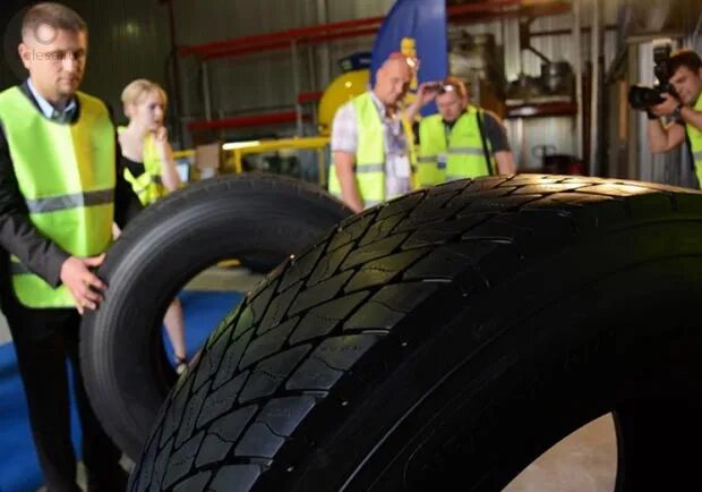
(1) Find the distance between the black rubber tire seen at [176, 263] and the camera. Use m. Number only.
Solution: 3.41
